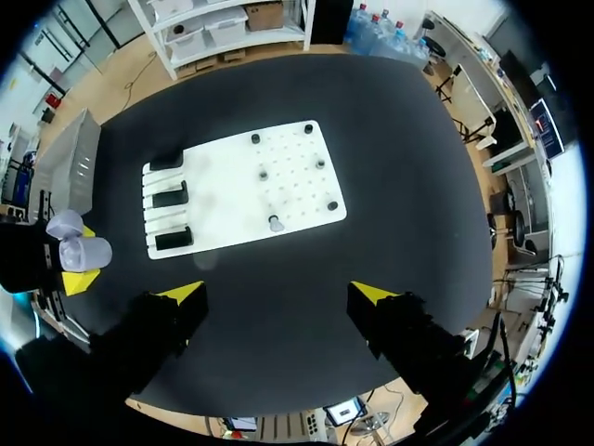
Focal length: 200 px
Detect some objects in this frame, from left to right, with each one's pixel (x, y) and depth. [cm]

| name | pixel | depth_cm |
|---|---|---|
| grey peg | [276, 226] | 22.5 |
| white pegboard | [278, 180] | 26.4 |

